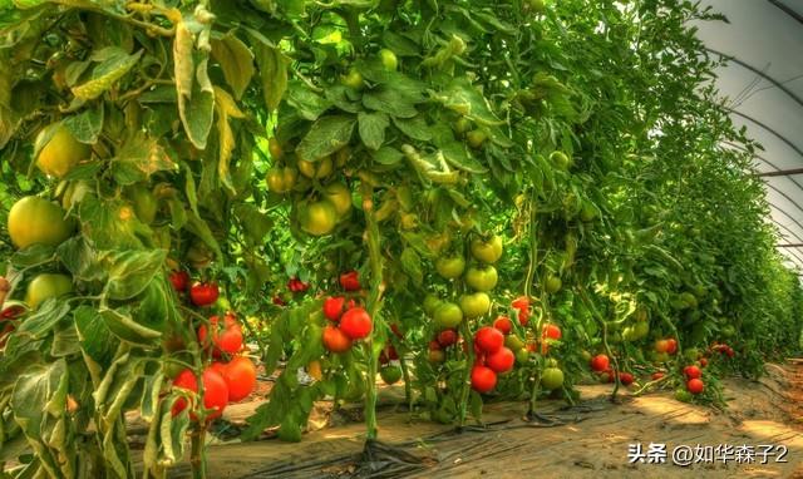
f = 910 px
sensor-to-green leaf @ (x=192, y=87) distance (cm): 97
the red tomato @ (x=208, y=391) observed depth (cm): 113
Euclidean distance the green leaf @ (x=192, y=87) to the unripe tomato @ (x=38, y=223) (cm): 24
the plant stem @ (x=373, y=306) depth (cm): 168
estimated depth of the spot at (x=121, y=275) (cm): 94
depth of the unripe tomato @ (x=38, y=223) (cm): 102
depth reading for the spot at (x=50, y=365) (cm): 95
